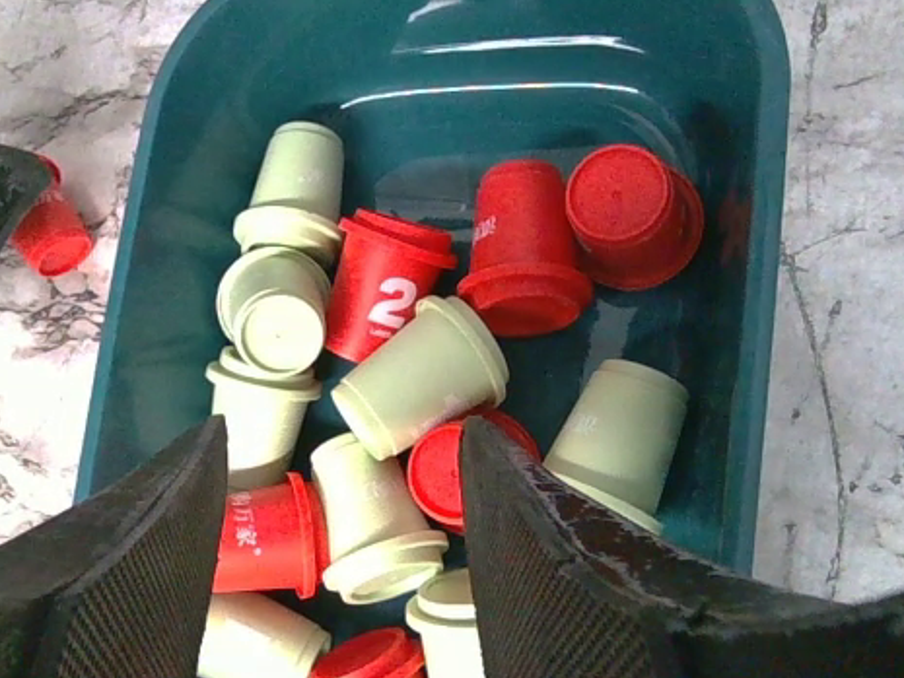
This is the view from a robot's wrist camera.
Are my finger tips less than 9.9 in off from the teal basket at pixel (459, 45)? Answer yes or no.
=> yes
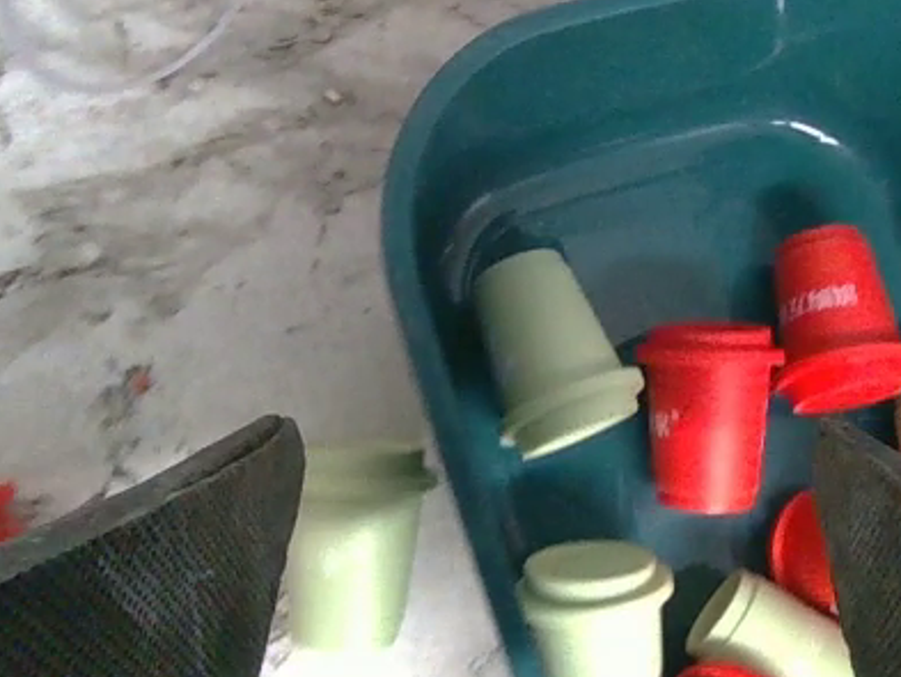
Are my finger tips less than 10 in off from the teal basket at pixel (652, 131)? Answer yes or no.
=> yes
